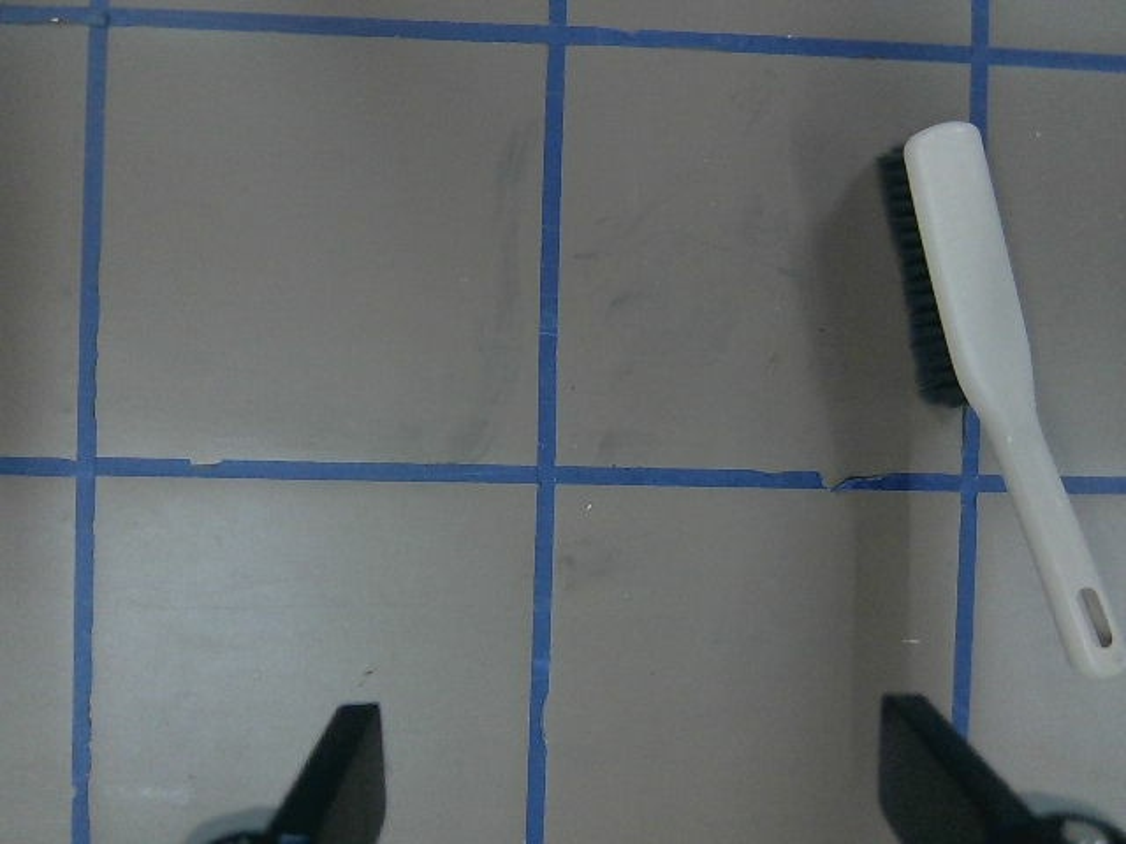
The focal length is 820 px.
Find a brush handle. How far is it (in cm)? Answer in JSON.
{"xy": [1084, 623], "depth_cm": 36.9}
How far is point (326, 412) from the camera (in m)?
0.433
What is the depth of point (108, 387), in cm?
42.7
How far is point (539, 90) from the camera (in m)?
0.434
